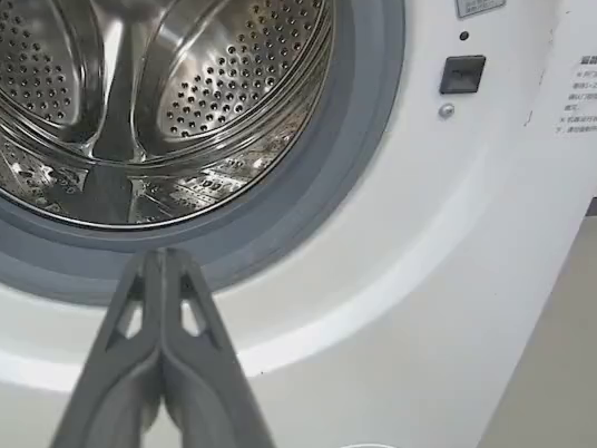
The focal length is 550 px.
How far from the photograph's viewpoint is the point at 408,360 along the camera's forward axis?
0.456 meters

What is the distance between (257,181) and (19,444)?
316 millimetres

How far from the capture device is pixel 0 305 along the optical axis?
378mm

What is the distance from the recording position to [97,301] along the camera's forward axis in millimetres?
392

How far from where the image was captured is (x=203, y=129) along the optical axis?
0.732 metres

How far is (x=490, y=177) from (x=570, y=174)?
0.155 feet

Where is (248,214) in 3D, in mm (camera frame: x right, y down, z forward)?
(-38, -7, 415)

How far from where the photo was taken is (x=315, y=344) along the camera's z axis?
0.431 m

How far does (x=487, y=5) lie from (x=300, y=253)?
0.620 feet

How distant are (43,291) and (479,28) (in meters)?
0.331

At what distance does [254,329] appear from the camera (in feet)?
1.426

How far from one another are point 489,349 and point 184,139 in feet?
1.488

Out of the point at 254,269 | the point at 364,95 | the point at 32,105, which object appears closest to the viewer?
the point at 364,95

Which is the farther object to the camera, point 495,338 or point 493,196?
point 495,338

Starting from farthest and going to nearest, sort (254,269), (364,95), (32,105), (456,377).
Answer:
(32,105)
(456,377)
(254,269)
(364,95)

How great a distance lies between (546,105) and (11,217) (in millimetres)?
378

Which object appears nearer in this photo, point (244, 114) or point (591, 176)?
point (591, 176)

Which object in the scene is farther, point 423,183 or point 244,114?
point 244,114

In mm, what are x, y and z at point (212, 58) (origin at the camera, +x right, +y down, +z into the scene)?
(-110, -211, 692)

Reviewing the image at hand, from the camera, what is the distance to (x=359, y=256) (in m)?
0.411

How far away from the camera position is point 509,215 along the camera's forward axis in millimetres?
387

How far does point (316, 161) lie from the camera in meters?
0.370

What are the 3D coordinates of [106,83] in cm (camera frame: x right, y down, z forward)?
(-24.7, -18.3, 67.5)
